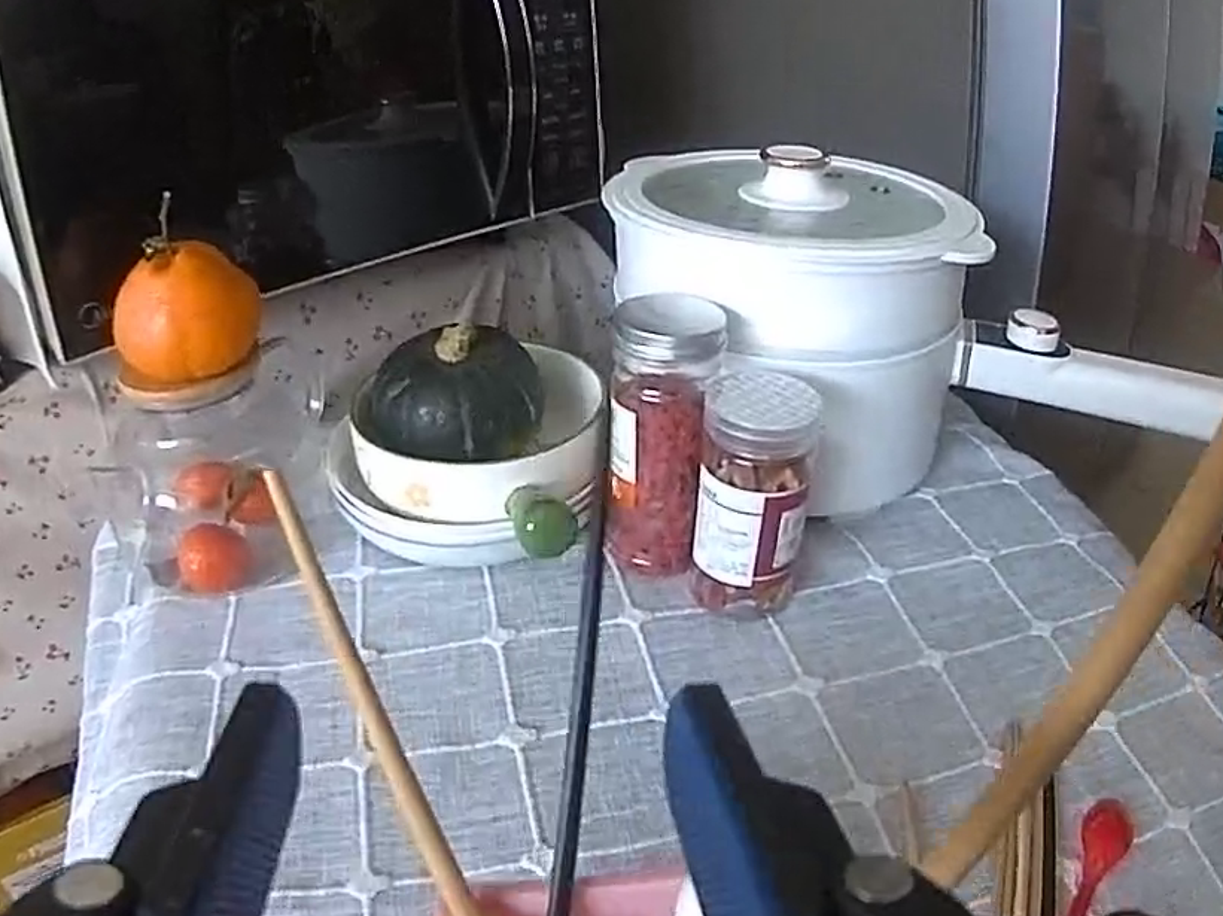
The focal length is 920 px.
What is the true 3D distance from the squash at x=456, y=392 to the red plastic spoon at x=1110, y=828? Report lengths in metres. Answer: about 0.402 m
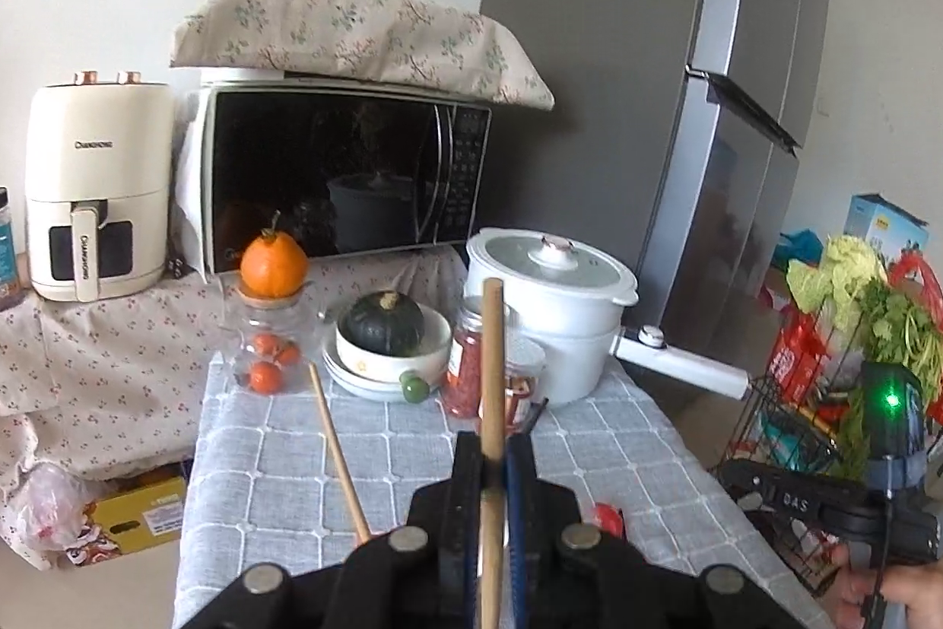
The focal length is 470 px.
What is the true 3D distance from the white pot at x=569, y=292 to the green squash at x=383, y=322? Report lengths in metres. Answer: about 0.227 m
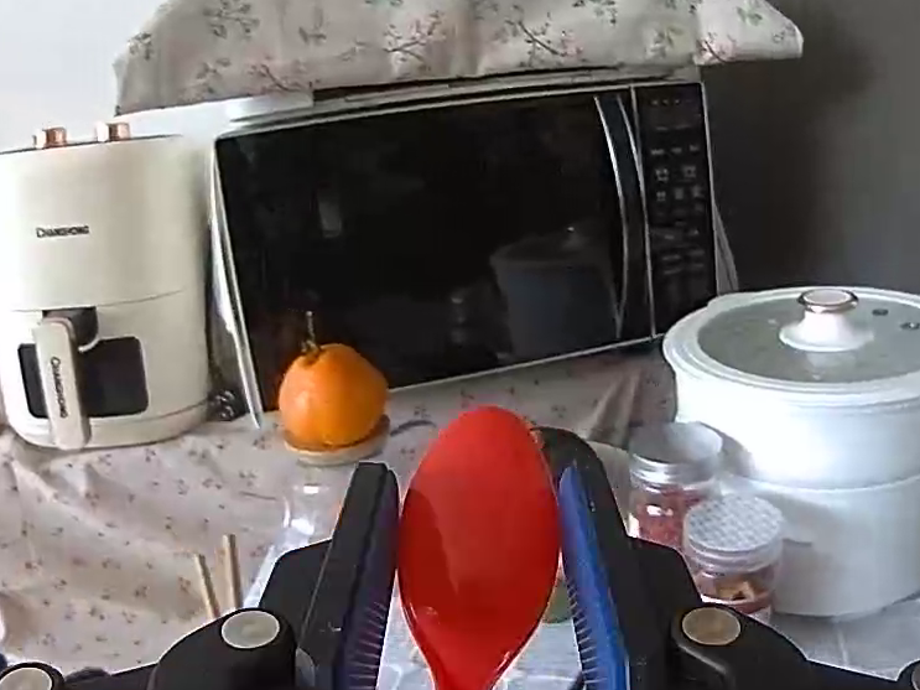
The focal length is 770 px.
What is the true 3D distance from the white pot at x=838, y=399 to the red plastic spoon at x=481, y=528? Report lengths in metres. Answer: about 0.347 m
